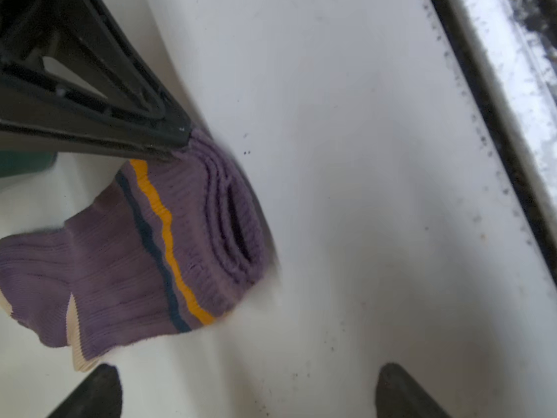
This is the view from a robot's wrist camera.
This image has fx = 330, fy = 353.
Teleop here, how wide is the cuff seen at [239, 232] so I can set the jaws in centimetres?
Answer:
2.1
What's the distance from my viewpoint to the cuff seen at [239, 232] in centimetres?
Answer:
13.8
